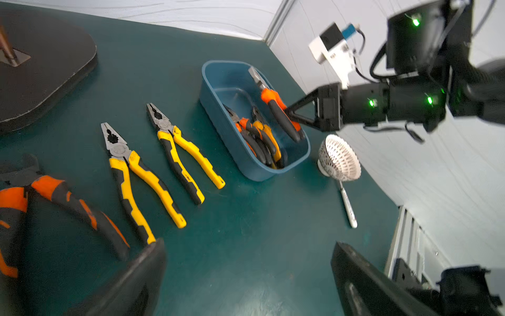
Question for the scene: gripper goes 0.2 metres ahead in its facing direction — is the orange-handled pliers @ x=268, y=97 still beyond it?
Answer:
Yes
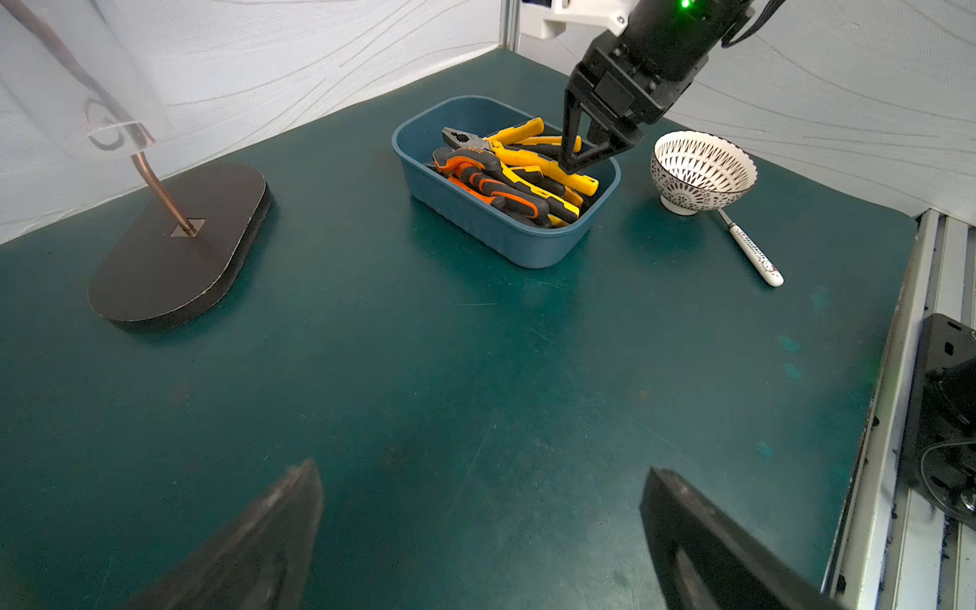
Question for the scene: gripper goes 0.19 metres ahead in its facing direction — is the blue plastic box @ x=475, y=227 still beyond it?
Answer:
Yes
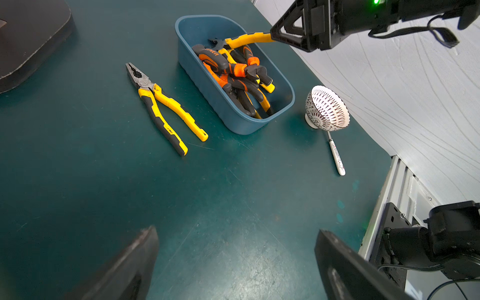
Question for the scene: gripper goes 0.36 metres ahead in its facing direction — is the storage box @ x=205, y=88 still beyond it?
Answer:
No
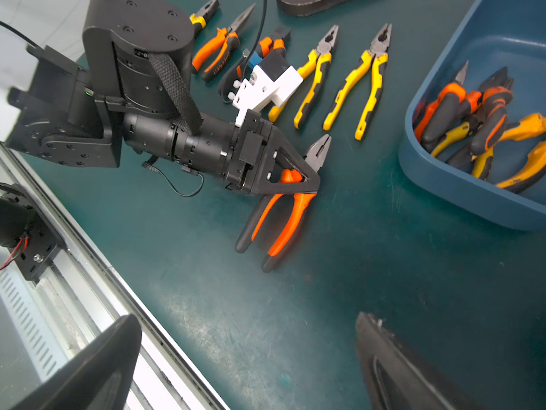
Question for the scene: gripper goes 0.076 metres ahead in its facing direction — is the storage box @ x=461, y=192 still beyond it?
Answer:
Yes
